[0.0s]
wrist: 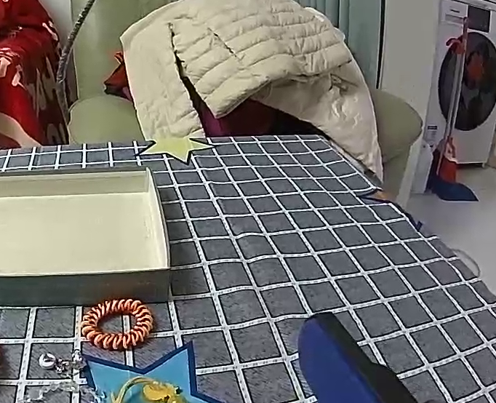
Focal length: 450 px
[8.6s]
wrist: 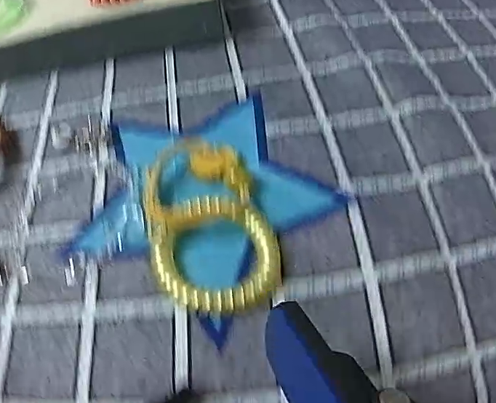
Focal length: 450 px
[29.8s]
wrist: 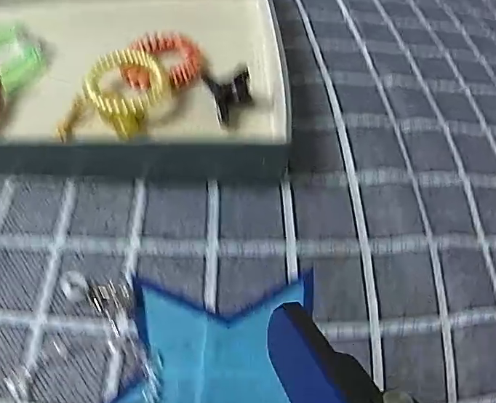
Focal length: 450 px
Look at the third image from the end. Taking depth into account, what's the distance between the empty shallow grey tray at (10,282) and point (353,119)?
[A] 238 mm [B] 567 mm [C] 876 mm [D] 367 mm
C
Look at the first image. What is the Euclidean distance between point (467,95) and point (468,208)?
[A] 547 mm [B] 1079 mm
A
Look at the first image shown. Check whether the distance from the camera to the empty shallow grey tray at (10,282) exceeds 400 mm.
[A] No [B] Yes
A
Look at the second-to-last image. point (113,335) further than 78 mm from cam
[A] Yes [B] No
A
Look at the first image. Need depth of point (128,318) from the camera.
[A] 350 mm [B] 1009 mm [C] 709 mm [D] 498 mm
A
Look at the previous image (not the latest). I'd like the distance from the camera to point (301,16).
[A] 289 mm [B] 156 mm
A
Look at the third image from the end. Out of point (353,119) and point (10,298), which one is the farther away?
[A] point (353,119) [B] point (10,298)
A
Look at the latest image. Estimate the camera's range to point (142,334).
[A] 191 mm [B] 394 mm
A
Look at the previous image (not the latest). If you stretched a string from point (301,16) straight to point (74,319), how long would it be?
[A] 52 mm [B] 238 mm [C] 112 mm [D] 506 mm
B
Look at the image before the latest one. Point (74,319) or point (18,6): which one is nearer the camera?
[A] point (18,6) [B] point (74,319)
B
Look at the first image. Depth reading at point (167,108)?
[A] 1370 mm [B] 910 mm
B
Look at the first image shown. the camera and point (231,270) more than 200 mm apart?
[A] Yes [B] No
A
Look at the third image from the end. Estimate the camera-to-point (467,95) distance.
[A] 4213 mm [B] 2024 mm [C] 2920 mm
B
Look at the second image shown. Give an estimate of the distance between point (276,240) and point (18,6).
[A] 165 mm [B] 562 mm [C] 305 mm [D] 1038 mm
C
